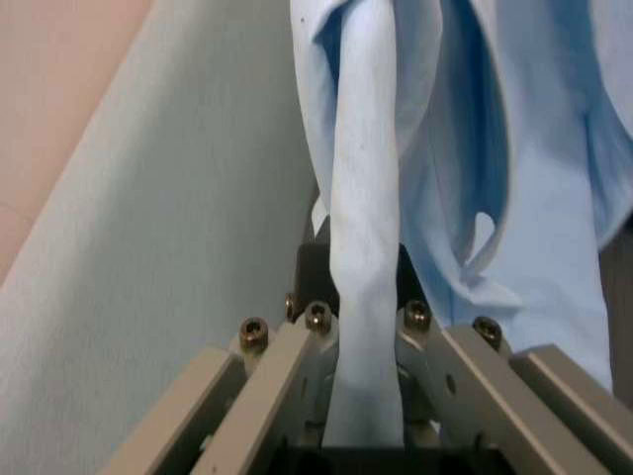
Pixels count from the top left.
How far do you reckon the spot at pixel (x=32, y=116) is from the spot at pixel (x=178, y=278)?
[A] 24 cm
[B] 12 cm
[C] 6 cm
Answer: A
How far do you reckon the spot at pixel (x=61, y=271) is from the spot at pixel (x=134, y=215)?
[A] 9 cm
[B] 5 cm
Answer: A
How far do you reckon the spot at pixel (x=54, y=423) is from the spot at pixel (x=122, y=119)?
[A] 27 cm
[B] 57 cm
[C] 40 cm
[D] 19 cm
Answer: A
